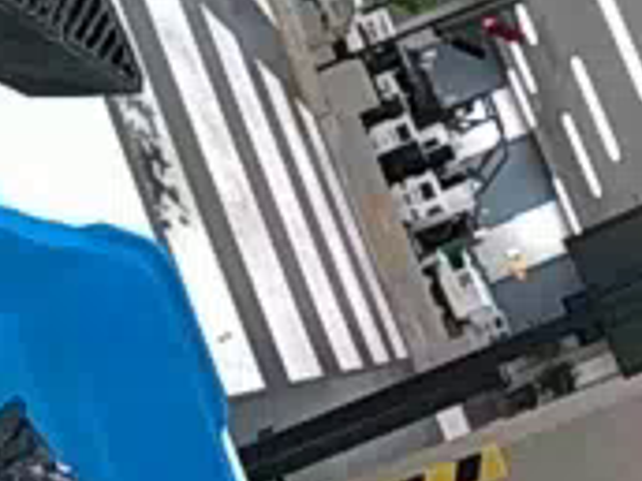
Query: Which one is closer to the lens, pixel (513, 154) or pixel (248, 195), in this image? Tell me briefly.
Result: The nearer to the camera, of pixel (513, 154) and pixel (248, 195), is pixel (248, 195).
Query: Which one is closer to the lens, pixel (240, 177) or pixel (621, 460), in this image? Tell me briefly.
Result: The nearer to the camera, of pixel (240, 177) and pixel (621, 460), is pixel (621, 460).
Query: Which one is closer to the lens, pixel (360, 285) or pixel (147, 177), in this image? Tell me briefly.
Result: The nearer to the camera, of pixel (360, 285) and pixel (147, 177), is pixel (147, 177).
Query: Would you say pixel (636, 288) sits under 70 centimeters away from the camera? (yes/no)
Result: no
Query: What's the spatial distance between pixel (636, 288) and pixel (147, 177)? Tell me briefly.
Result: The estimated distance from pixel (147, 177) to pixel (636, 288) is 185 centimeters.
